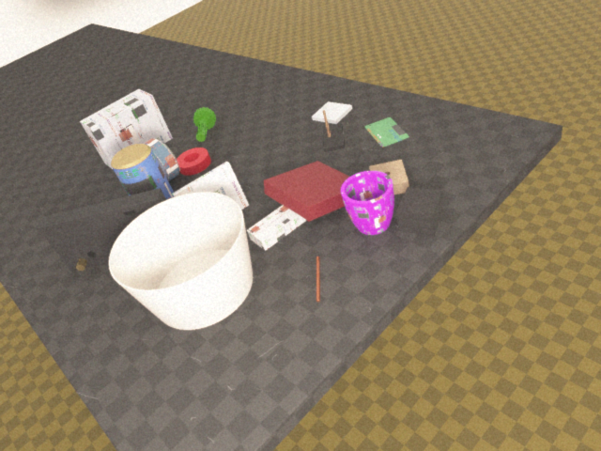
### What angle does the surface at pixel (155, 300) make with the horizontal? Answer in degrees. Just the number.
80

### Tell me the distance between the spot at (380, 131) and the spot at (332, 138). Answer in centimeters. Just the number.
9.1

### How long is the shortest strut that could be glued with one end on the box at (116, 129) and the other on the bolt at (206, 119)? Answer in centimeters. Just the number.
6.0

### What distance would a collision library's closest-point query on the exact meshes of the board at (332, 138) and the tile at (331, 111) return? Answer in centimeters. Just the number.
1.5

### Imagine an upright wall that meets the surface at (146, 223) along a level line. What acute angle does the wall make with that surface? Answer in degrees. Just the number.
10

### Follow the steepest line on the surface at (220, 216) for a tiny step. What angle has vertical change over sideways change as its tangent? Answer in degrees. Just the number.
80

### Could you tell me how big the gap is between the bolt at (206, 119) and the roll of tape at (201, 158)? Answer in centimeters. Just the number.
2.8

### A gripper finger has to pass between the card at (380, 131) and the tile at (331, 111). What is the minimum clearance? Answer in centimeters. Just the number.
6.3

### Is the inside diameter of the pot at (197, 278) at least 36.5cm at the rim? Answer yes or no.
No.

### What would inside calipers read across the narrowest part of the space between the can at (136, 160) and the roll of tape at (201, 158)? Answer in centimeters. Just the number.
4.8

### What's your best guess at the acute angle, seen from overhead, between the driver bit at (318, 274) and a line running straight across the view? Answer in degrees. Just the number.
89

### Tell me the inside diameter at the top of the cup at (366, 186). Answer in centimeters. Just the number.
6.4

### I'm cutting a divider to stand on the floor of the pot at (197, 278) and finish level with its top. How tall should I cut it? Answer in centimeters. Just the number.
10.1

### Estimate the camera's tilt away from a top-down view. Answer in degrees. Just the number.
50

